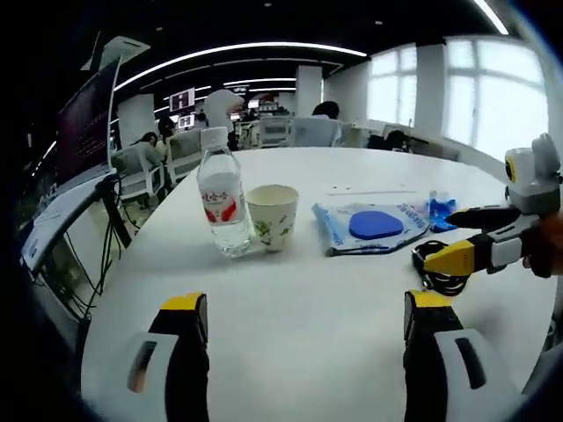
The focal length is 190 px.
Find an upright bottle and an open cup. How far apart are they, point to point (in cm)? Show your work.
Upright bottle: at (222, 201), depth ≈ 20.4 cm
Open cup: at (272, 216), depth ≈ 23.0 cm
Difference in the image plane ≈ 5.9 cm
Depth difference = 23.0 - 20.4 = 2.6 cm
Straight-line distance = √(difference in the image plane² + depth difference²) = √(5.9² + 2.6²) = 6.4 cm
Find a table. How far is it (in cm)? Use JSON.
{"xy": [290, 299], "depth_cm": 20.0}
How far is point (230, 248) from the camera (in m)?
0.245
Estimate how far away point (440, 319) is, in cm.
6.1
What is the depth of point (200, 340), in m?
0.063
